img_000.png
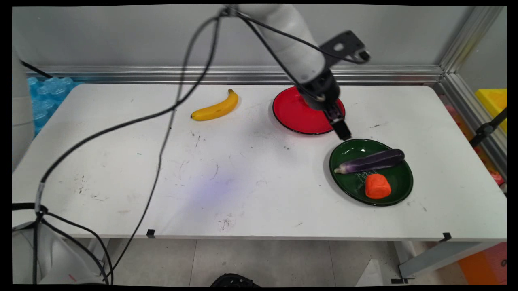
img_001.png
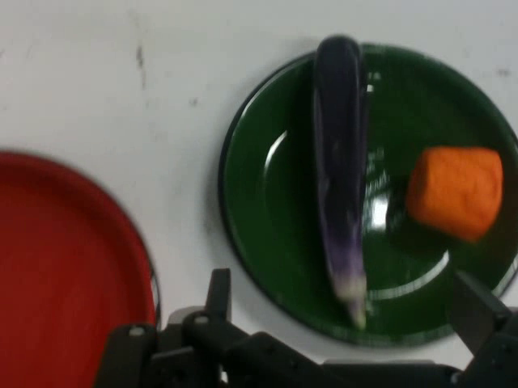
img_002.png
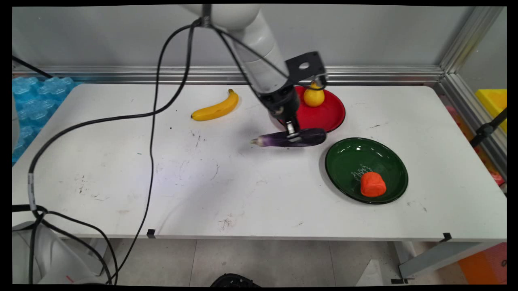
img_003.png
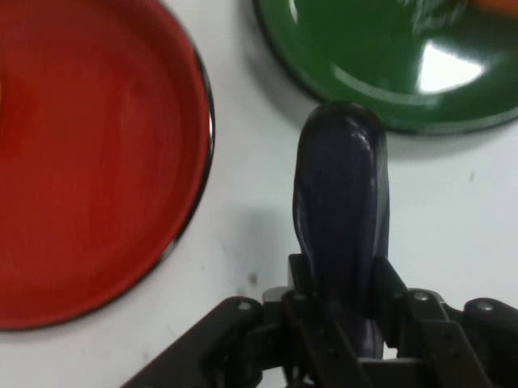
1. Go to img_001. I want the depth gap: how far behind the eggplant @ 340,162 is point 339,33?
Around 7.1 cm
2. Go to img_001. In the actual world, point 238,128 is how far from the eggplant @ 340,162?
Around 7.9 cm
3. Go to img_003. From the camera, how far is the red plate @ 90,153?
Around 32.6 cm
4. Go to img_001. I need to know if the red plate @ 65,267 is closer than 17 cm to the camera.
No
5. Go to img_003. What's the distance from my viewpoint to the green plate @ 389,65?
Around 32.7 cm
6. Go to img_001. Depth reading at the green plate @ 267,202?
Around 36.7 cm
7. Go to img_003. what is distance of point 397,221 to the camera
Around 32.0 cm
